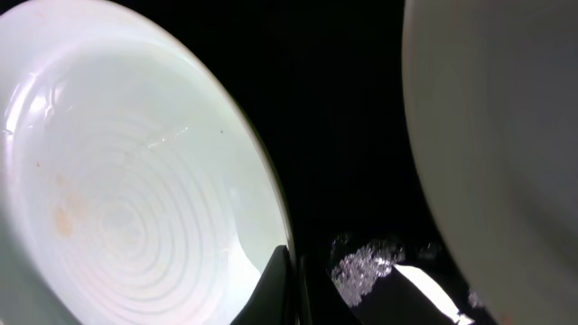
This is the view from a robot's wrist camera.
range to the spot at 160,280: 12.2cm
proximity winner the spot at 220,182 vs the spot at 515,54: The spot at 515,54
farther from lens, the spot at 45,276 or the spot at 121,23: The spot at 45,276
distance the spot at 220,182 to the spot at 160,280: 5.6cm
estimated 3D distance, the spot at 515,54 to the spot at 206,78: 8.4cm
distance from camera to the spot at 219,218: 10.6cm
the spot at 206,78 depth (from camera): 9.5cm
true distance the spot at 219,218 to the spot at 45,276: 11.6cm
